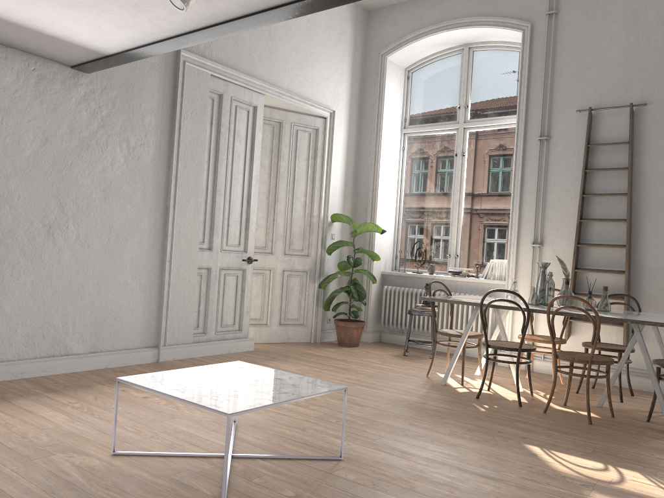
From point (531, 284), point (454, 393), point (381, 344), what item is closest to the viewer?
point (454, 393)

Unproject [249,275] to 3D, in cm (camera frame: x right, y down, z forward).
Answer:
(-90, 24, 629)

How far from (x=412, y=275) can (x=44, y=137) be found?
454 centimetres

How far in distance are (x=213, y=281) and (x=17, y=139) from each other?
2259 mm

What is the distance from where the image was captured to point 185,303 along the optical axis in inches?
221

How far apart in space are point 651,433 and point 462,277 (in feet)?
10.4

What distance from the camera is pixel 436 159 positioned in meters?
7.60

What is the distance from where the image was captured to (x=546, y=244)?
20.2 feet

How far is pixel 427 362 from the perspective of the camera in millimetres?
6284

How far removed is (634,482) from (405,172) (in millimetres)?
5393

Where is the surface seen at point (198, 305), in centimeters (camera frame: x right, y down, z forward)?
(-135, 51, 578)

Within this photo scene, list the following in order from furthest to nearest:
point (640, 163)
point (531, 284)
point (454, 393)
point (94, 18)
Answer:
point (531, 284) → point (640, 163) → point (454, 393) → point (94, 18)

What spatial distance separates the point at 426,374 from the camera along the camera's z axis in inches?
221

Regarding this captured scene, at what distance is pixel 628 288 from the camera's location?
558cm

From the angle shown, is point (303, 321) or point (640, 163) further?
point (303, 321)

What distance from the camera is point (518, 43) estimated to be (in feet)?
22.8

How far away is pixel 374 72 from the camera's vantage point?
764 cm

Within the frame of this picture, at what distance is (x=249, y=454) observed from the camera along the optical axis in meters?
3.03

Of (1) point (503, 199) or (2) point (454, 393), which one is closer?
(2) point (454, 393)

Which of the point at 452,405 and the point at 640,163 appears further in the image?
the point at 640,163

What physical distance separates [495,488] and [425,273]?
4.83 metres

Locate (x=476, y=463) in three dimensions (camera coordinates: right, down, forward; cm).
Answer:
(80, 116, 317)

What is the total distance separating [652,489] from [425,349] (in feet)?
14.0
